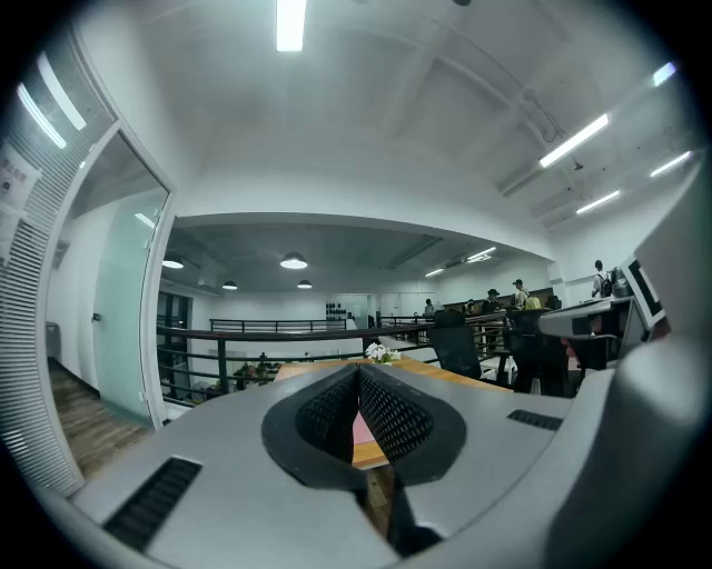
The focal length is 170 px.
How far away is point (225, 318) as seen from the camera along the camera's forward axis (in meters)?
5.591

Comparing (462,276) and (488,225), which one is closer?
(488,225)

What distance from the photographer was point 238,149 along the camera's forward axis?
161.7 centimetres

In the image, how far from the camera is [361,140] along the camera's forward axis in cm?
209.8

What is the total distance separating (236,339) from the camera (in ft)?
4.295

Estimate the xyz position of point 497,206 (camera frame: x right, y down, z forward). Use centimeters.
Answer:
(297.7, -161.8, 274.7)

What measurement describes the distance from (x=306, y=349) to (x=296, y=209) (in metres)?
5.896

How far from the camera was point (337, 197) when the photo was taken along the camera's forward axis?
5.911 ft

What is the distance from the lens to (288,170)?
1.728m

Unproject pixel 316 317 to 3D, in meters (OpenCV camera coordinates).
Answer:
(-1.623, 1.406, 6.563)

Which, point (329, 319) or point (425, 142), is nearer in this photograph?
point (425, 142)

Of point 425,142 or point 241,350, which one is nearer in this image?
point 425,142

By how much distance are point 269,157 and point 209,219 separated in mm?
1072

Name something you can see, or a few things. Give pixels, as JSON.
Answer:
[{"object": "mat", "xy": [364, 428]}]

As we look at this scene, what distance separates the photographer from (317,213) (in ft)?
5.578

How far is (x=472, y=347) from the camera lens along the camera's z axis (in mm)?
1434

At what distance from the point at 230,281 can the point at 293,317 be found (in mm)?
2792

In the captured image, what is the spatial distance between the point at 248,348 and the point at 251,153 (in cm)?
648.1
